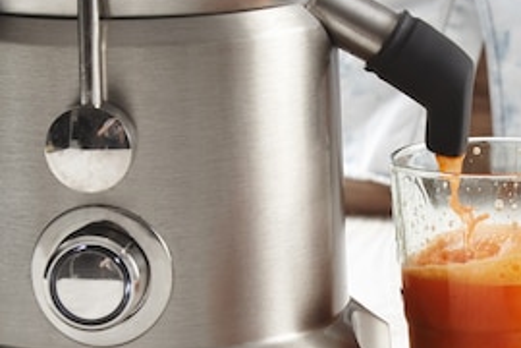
Operator: How wide is the control dial at pixel x=101, y=275 where the fingers would close on it?
Robot: 56 millimetres.
Operator: what is distance of the black juice spout at pixel x=404, y=60 to the camera
Robot: 1156 millimetres.
